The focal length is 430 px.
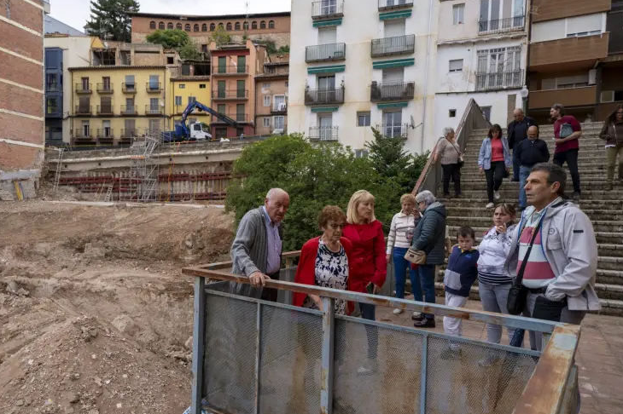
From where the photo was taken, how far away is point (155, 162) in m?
31.4

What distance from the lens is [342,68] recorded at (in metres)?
29.4

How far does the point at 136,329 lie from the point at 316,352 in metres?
13.1

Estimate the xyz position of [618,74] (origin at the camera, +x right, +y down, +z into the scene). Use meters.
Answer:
(17.78, -7.68, 26.90)

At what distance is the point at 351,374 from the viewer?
2.88m

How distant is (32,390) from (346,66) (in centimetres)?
2534

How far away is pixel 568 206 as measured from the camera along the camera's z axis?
10.4 feet

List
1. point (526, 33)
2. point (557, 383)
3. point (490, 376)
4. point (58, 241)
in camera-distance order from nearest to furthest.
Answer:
point (557, 383) → point (490, 376) → point (58, 241) → point (526, 33)

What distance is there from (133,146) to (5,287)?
17.6 meters

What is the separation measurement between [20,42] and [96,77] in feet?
51.2

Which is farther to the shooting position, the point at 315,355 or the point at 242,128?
the point at 242,128

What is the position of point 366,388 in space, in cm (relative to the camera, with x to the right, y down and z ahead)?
(35, 119, 282)

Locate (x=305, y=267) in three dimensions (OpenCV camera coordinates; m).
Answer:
(-0.06, 0.54, 3.85)

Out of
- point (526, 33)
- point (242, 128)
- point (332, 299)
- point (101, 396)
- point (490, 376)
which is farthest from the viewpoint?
point (242, 128)

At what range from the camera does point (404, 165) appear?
696 inches

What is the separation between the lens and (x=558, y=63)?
26.3m

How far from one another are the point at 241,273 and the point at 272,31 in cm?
6725

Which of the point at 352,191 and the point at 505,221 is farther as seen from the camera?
the point at 352,191

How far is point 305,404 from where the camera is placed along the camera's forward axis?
3.10 m

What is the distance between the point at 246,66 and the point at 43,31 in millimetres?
19677

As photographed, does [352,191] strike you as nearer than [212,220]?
Yes

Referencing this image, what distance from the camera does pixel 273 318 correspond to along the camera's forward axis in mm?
3244

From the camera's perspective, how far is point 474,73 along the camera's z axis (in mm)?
26486
